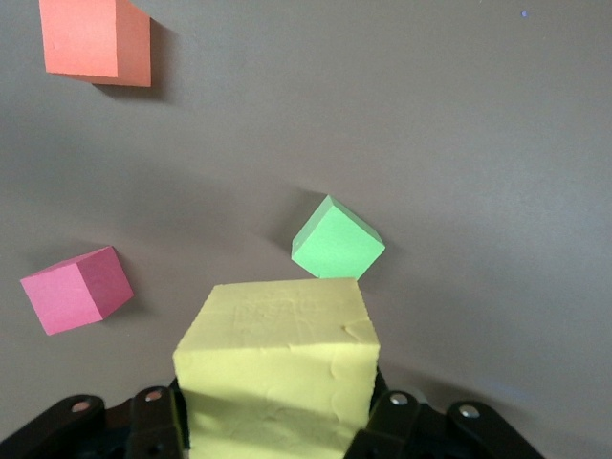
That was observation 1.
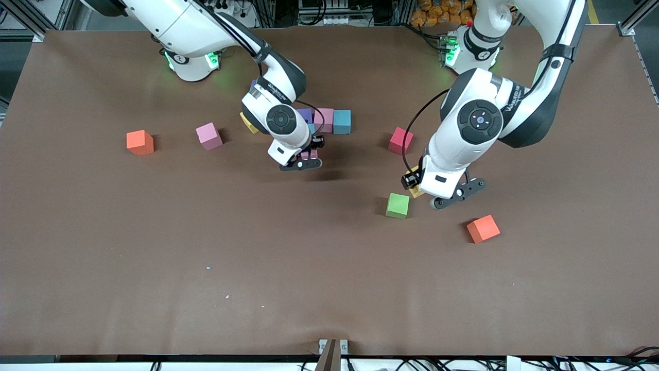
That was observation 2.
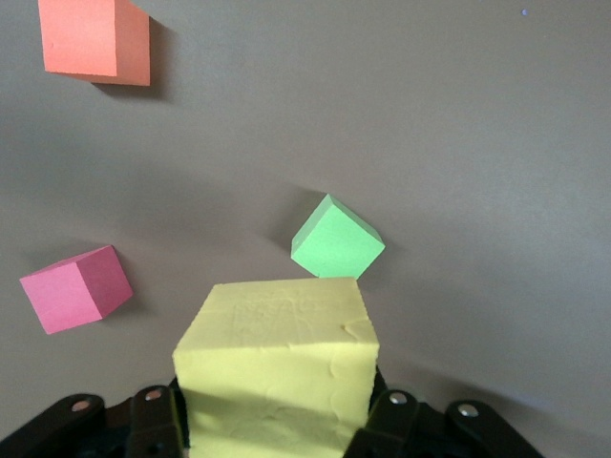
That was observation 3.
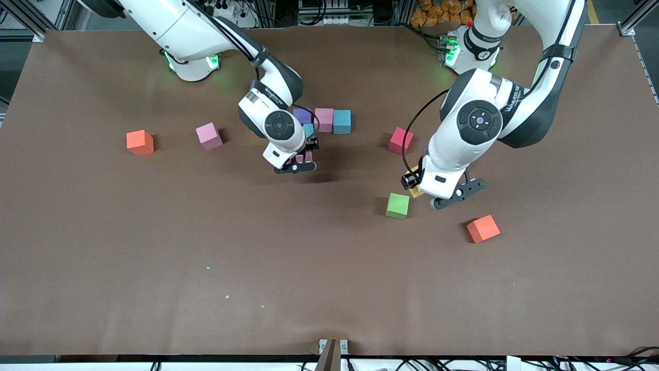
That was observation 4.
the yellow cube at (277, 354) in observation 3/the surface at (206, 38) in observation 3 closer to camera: The yellow cube at (277, 354) in observation 3.
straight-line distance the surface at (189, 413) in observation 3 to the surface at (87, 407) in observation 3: 29 mm.
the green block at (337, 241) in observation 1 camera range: 319 mm.
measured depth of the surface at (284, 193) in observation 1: 371 mm.
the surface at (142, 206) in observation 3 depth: 378 mm.
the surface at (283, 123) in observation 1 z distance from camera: 355 mm.
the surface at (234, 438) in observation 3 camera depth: 120 mm.
